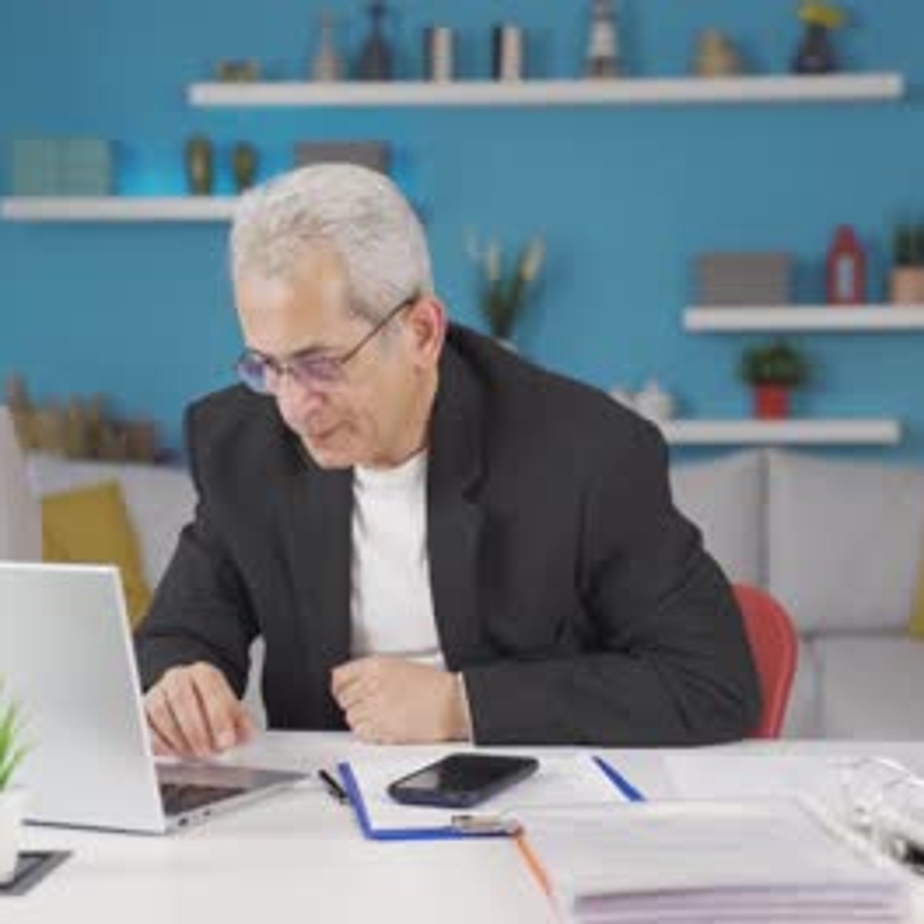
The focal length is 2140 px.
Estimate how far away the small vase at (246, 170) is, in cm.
570.7
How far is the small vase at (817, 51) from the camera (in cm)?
553.9
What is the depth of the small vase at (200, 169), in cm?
570.3
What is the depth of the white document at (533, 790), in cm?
178.5
